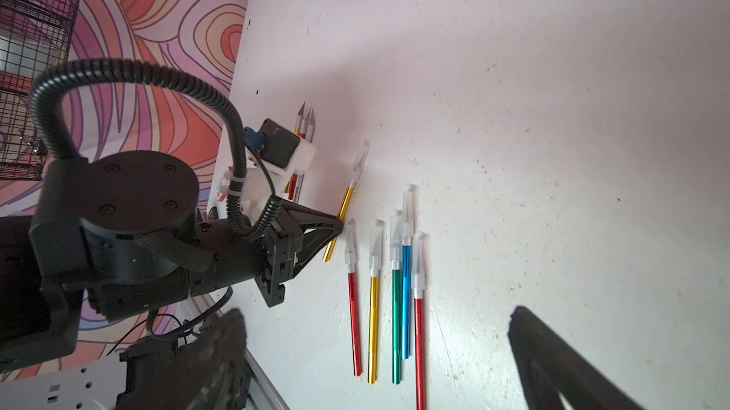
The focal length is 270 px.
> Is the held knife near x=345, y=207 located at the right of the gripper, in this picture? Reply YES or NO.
NO.
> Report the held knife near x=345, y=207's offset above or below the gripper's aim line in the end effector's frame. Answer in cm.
10 cm down.
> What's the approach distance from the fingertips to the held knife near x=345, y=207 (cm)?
22 cm.
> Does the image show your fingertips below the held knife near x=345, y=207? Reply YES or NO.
YES.
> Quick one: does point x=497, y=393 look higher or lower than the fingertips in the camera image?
Lower.
